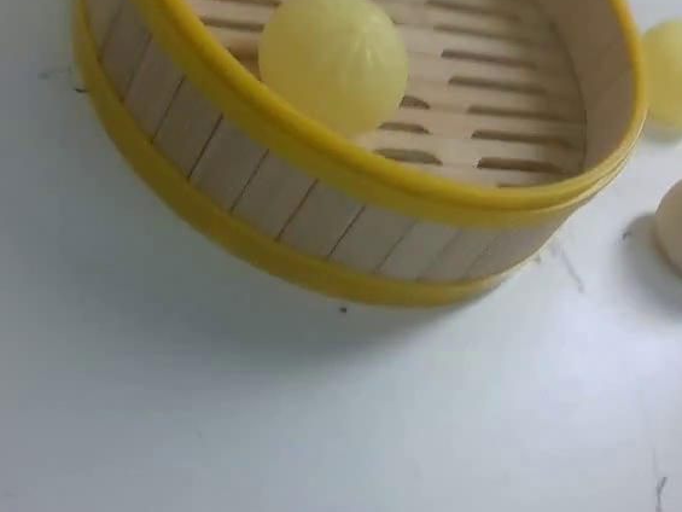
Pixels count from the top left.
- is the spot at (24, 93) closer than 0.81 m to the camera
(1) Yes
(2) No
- 1
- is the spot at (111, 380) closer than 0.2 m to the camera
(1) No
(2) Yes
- 1
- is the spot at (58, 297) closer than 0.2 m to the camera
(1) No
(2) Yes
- 1
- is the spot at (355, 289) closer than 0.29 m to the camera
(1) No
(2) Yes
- 1
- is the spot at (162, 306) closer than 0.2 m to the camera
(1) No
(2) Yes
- 1
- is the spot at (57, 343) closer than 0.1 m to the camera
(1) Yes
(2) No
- 2
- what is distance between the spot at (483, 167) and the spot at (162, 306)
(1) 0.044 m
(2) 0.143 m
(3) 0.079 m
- 2
